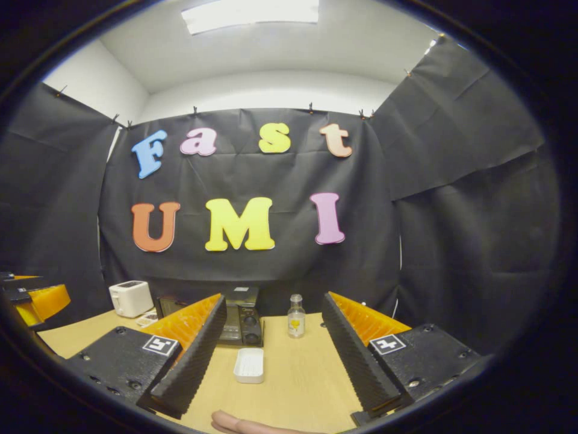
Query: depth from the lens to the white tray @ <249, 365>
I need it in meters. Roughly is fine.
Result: around 0.35 meters
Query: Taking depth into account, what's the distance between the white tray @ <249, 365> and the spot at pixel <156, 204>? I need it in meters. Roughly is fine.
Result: around 0.97 meters
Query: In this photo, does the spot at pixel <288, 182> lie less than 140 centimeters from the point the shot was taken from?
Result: yes
